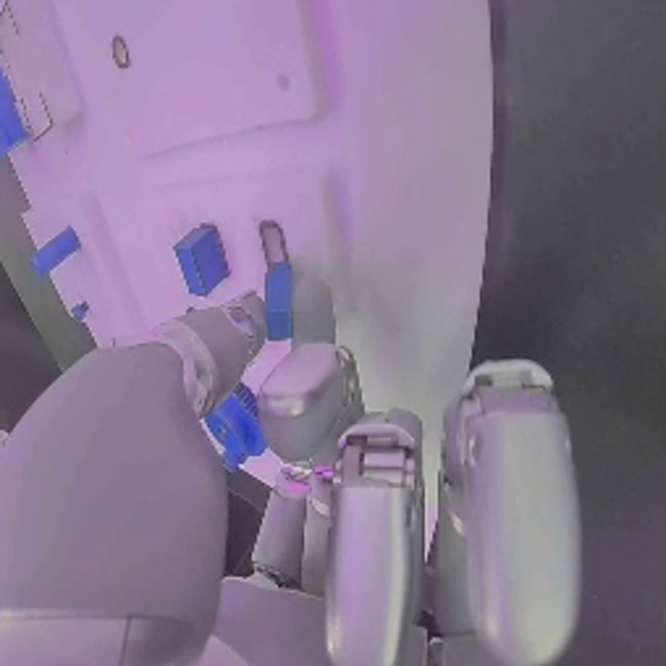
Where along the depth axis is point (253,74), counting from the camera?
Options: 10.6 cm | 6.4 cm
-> 10.6 cm
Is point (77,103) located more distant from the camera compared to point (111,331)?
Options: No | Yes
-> No
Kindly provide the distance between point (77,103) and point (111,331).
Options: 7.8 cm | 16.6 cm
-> 16.6 cm
